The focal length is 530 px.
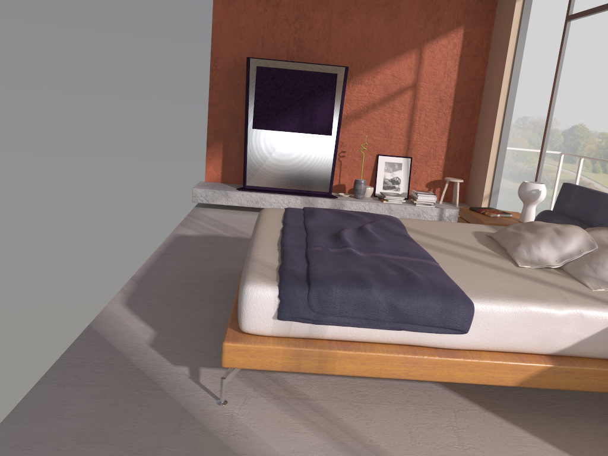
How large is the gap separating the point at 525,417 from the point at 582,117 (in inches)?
840

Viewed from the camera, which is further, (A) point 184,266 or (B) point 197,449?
(A) point 184,266

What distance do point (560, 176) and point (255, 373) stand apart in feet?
71.4

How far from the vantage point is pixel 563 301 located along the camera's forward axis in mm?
2495

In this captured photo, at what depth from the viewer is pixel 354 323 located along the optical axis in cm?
238

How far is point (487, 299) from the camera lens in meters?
2.44

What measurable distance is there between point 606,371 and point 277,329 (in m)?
1.53

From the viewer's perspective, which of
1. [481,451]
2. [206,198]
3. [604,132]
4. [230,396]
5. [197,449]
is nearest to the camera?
[197,449]

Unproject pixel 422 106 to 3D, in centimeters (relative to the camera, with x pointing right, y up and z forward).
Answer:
(152, 156, 678)

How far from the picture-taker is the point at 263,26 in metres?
6.50

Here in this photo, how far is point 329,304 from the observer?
2.35 meters

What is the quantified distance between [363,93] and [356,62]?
397 millimetres

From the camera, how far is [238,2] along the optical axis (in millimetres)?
6423

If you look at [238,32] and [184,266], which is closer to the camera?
[184,266]

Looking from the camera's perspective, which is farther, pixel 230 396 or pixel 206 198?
pixel 206 198

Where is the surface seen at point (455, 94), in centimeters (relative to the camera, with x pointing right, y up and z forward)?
(195, 171, 675)

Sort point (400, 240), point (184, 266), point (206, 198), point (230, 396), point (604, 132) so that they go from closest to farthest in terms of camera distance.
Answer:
point (230, 396) < point (400, 240) < point (184, 266) < point (206, 198) < point (604, 132)

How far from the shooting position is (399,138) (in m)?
6.86

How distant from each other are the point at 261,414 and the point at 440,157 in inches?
209

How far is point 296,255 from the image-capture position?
2.79 m

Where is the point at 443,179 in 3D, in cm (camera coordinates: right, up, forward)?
(186, 65, 700)

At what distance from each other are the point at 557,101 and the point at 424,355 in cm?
2183

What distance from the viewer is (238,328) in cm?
250
